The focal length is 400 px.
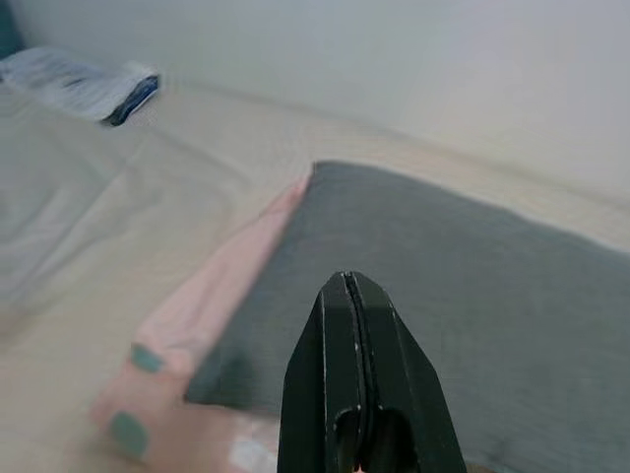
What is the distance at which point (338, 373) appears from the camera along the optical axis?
7.1 cm

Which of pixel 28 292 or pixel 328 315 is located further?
pixel 28 292

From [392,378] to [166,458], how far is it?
1.028 feet

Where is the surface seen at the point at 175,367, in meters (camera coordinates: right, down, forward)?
(-0.113, 0.110, 0.329)

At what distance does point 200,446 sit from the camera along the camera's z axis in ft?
0.996

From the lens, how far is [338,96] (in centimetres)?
82.4

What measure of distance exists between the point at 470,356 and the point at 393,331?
0.193m

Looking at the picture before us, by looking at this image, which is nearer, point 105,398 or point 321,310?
point 321,310

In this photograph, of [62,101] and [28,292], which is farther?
[62,101]

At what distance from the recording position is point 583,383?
25.0 cm

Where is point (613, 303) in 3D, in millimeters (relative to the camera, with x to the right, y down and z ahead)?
(217, 52, 292)

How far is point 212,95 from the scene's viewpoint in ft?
2.793

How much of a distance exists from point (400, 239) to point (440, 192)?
7.9 cm

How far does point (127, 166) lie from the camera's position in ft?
2.238

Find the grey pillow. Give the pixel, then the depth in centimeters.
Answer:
[463, 286], 27.3 centimeters

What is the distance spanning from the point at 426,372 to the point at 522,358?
0.214m

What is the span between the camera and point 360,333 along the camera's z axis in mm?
80

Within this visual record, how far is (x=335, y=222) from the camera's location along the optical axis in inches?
11.96
